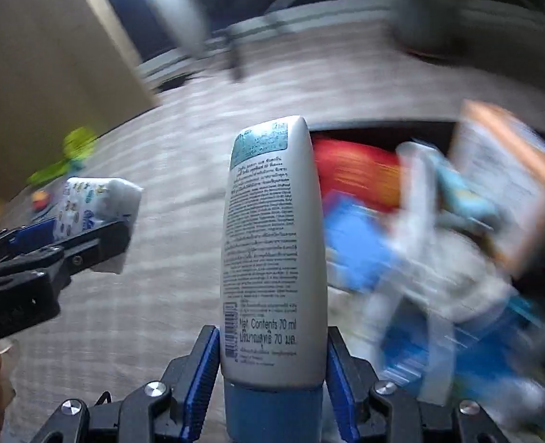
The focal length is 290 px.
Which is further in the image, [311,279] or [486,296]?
[486,296]

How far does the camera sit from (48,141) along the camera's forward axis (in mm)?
464

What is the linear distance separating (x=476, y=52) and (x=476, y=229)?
1.227 feet

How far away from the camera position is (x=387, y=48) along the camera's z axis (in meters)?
0.384

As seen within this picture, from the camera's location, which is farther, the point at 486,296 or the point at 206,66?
the point at 206,66

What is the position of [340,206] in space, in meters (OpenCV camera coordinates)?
(0.056, -0.013, 0.237)

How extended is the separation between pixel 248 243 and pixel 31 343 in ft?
1.581

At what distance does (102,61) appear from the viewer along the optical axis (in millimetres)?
378

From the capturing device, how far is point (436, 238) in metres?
0.180

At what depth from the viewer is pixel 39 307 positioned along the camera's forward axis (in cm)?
8.3

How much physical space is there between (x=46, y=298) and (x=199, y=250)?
223mm

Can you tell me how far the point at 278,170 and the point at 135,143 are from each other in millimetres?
412

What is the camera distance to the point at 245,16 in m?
0.462

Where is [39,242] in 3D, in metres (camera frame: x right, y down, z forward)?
(-0.142, 0.008, 0.139)

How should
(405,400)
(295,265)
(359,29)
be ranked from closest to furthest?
(405,400) < (295,265) < (359,29)

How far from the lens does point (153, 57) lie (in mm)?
525

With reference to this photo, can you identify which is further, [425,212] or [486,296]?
[425,212]

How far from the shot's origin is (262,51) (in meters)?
0.456

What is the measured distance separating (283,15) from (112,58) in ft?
1.042

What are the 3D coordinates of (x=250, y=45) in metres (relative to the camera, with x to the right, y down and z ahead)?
(-0.039, -0.329, 0.477)

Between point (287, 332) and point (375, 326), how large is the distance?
113 mm

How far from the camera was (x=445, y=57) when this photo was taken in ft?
1.118

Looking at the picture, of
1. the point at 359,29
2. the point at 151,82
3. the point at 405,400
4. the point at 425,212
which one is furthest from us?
the point at 151,82
